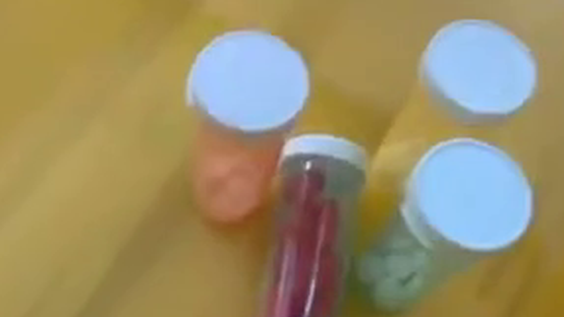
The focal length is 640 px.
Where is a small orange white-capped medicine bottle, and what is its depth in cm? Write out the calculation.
Location: (250, 73)
Edges: (188, 105), (281, 144)
Size in the image = sqrt((281 - 188)^2 + (144 - 105)^2) = 101 px
Physical size ≈ 2.2 cm
Depth = focal length * physical size / size in the image = 640 * 2.2 / 101 = 13.9 cm
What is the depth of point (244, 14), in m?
0.22
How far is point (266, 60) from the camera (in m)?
0.14
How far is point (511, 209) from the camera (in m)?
0.13
